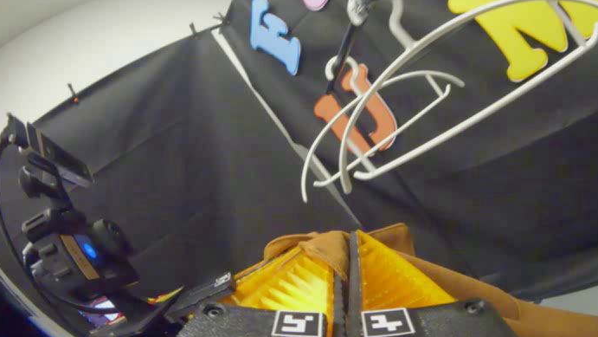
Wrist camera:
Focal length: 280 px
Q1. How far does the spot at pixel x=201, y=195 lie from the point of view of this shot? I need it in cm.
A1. 119.3

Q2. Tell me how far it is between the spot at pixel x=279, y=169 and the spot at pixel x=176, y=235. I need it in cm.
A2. 61.5

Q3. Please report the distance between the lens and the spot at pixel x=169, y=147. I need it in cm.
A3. 116.8

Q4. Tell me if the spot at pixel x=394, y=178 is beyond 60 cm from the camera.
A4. Yes

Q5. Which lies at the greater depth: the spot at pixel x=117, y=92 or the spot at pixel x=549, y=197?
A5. spot at pixel x=117, y=92

